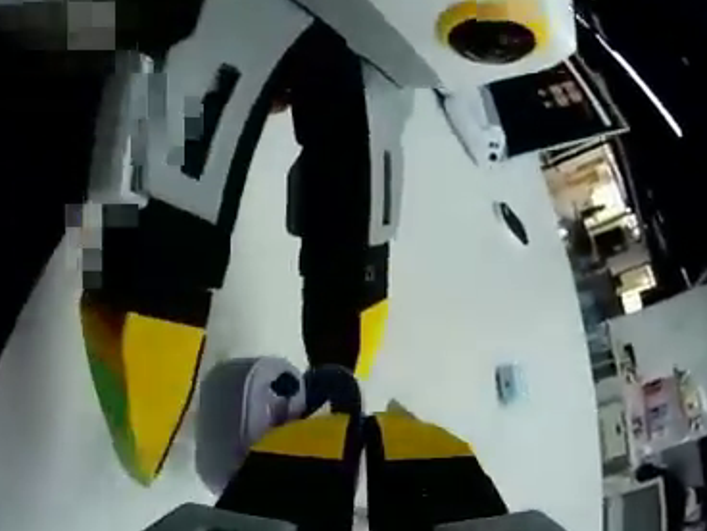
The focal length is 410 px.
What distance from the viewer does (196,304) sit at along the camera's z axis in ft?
0.288

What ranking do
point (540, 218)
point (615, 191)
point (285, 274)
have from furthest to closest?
point (615, 191), point (540, 218), point (285, 274)

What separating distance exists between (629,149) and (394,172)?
5985 mm

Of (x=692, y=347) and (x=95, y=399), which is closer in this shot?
(x=95, y=399)

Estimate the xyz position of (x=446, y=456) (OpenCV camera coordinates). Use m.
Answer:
(0.021, 0.044, 0.084)

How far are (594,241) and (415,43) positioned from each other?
226.48 inches

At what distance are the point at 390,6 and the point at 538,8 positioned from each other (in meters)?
0.034

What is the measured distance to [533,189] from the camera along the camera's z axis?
1006 millimetres

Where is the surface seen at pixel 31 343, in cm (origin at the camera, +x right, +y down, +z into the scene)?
(-10.5, 2.9, 10.0)

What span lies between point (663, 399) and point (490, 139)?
12.040 feet

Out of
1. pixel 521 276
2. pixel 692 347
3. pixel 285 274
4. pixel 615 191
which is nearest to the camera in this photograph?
pixel 285 274

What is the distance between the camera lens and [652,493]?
1632mm

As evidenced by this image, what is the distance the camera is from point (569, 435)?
596mm

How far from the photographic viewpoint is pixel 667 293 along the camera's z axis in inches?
158.58

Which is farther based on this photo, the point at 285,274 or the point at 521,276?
the point at 521,276

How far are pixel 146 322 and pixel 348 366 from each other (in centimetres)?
8.0

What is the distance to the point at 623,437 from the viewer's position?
2.136 metres

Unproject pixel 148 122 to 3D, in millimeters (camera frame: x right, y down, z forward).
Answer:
(-42, -28, 72)

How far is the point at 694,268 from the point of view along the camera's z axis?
390.7 centimetres

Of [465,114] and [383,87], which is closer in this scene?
[383,87]

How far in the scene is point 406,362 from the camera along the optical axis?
0.269 metres

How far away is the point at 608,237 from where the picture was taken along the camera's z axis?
4.729m

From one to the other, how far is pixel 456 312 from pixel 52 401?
320 millimetres
